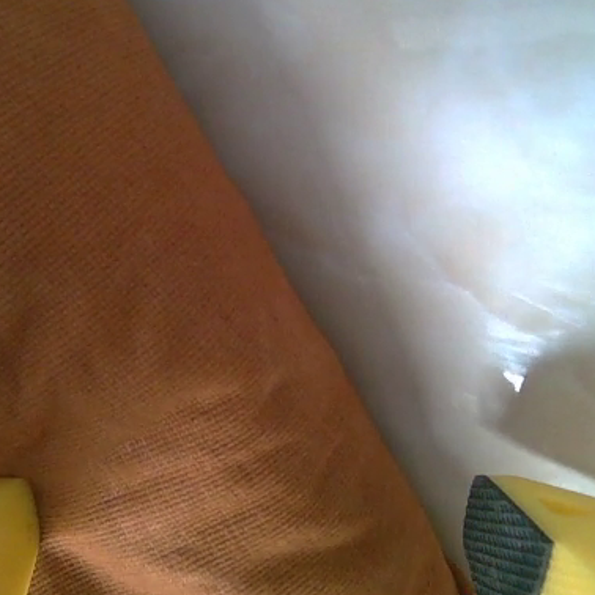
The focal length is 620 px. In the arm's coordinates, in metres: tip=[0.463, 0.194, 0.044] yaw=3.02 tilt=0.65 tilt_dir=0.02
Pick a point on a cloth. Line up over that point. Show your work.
Cloth: pixel (14, 274)
Spot straight below the gripper: (261, 498)
Error right in the picture ≈ -0.029 m
Error up in the picture ≈ 0.037 m
Picture right, in the arm's axes = (cos(yaw), sin(yaw)) = (cos(3.02), sin(3.02)) = (-0.993, 0.121)
Picture up, in the arm's axes = (-sin(yaw), cos(yaw)) = (-0.121, -0.993)
Move = error right * picture right + error up * picture up = -0.029 * (-0.993, 0.121) + 0.037 * (-0.121, -0.993) = (0.024, -0.040) m
Goal = tip + move = (0.463, 0.194) + (0.024, -0.040) = (0.487, 0.154) m
Length of the move = sqrt(0.024^2 + (-0.040)^2) = 0.047 m
Already lined up (within 0.02 m)? 0.047 >= 0.02, so no
